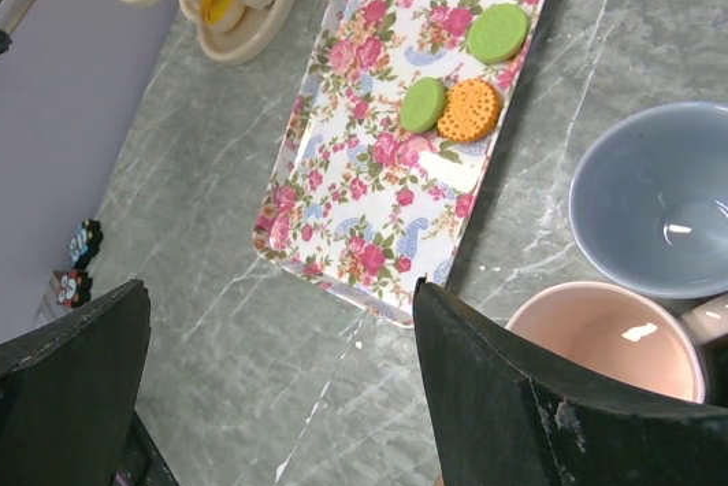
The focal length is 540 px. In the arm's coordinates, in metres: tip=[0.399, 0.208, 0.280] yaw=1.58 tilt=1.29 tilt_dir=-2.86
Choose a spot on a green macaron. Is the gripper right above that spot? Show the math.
Green macaron: pixel (498, 33)
Spot straight below the gripper: (579, 349)
Error right in the image ≈ -0.018 m
Error up in the image ≈ 0.226 m
Image right, in the arm's axes = (cos(yaw), sin(yaw)) = (cos(1.58), sin(1.58)) = (-0.009, 1.000)
Image up, in the arm's axes = (-sin(yaw), cos(yaw)) = (-1.000, -0.009)
Move = error right × image right + error up × image up = -0.018 × (-0.009, 1.000) + 0.226 × (-1.000, -0.009) = (-0.226, -0.020) m
Goal = tip + move = (0.399, 0.208) + (-0.226, -0.020) = (0.173, 0.188) m
Length of the move = √((-0.226)² + (-0.020)²) = 0.227 m
Lined up (within 0.02 m)? 0.227 ≥ 0.02, so no
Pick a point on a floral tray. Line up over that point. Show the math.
Floral tray: pixel (370, 200)
Spot straight below the gripper: (579, 349)
Error right in the image ≈ -0.147 m
Error up in the image ≈ 0.130 m
Image right, in the arm's axes = (cos(yaw), sin(yaw)) = (cos(1.58), sin(1.58)) = (-0.009, 1.000)
Image up, in the arm's axes = (-sin(yaw), cos(yaw)) = (-1.000, -0.009)
Move = error right × image right + error up × image up = -0.147 × (-0.009, 1.000) + 0.130 × (-1.000, -0.009) = (-0.129, -0.148) m
Goal = tip + move = (0.399, 0.208) + (-0.129, -0.148) = (0.270, 0.060) m
Length of the move = √((-0.129)² + (-0.148)²) = 0.196 m
Lined up before moving (within 0.02 m)? 0.196 ≥ 0.02, so no
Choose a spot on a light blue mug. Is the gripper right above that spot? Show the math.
Light blue mug: pixel (650, 184)
Spot straight below the gripper: (579, 349)
Error right in the image ≈ 0.063 m
Error up in the image ≈ 0.074 m
Image right, in the arm's axes = (cos(yaw), sin(yaw)) = (cos(1.58), sin(1.58)) = (-0.009, 1.000)
Image up, in the arm's axes = (-sin(yaw), cos(yaw)) = (-1.000, -0.009)
Move = error right × image right + error up × image up = 0.063 × (-0.009, 1.000) + 0.074 × (-1.000, -0.009) = (-0.075, 0.062) m
Goal = tip + move = (0.399, 0.208) + (-0.075, 0.062) = (0.324, 0.270) m
Length of the move = √((-0.075)² + 0.062²) = 0.097 m
Lined up (within 0.02 m)? 0.097 ≥ 0.02, so no
